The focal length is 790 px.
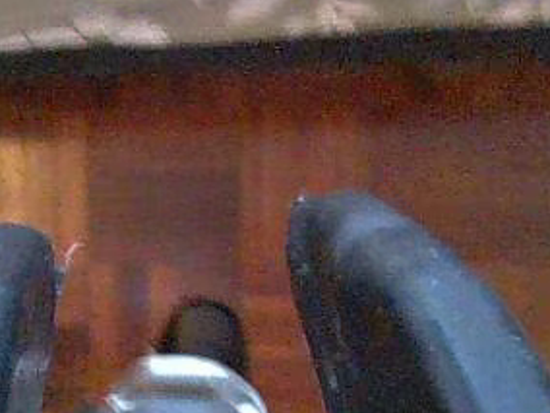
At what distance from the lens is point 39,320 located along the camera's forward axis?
7.9 cm

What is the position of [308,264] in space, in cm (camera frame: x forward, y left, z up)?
(9.3, -0.4, -0.7)

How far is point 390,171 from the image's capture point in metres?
0.658

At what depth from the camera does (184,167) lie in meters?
0.642

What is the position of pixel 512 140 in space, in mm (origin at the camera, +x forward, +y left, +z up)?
(666, -188, 51)

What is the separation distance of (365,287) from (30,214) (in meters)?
0.598

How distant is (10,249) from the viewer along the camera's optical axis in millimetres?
79

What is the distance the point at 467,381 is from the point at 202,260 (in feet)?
1.925

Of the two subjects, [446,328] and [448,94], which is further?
[448,94]

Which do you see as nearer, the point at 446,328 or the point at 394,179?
the point at 446,328

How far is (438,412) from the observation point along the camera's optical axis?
0.205 ft

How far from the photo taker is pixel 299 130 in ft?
2.130

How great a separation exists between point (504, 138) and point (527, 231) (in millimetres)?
79

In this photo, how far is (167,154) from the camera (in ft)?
2.102

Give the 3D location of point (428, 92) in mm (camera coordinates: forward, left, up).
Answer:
(659, -120, 90)

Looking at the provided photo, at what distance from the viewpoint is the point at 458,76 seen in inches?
25.97

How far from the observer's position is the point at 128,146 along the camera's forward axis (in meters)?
0.638

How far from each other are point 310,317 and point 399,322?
26mm

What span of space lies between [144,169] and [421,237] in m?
0.574

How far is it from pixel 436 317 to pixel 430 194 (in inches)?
23.77
